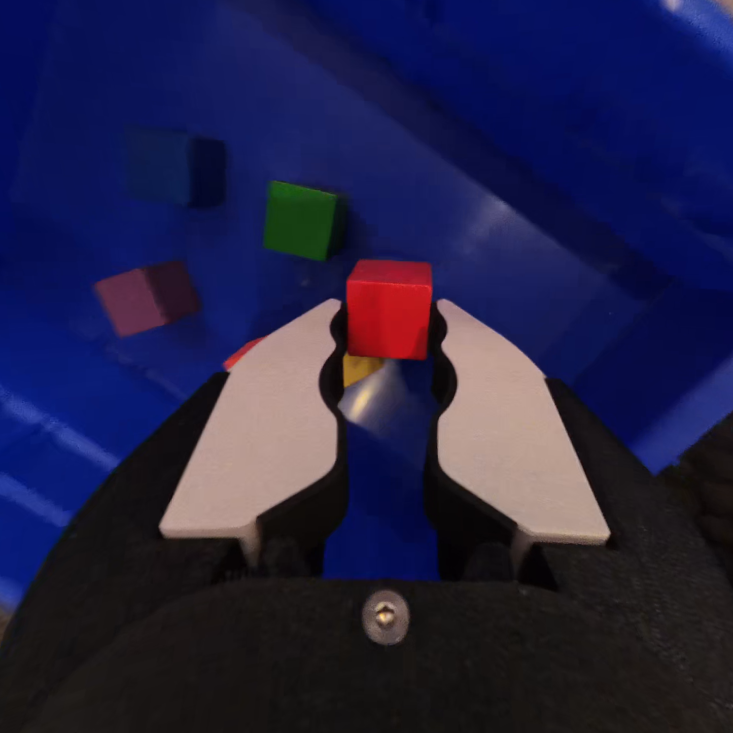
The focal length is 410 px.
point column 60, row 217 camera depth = 19.2 centimeters
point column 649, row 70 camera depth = 6.6 centimeters
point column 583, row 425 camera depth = 8.1 centimeters
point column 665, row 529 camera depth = 6.4 centimeters
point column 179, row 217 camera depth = 18.3 centimeters
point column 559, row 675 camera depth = 4.7 centimeters
